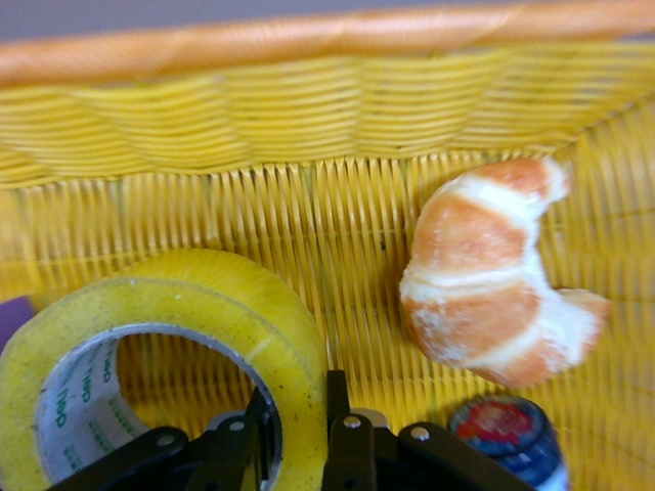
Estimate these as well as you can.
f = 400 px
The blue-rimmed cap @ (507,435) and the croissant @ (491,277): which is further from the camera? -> blue-rimmed cap
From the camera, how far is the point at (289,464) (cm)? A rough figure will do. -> 13
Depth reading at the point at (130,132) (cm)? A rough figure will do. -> 14
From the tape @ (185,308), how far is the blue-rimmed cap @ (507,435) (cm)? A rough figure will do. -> 15
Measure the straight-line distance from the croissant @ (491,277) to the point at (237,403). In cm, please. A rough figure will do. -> 13
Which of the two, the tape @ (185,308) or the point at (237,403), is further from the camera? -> point at (237,403)
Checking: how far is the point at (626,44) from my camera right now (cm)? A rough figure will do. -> 12
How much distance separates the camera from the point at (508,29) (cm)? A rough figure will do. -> 12
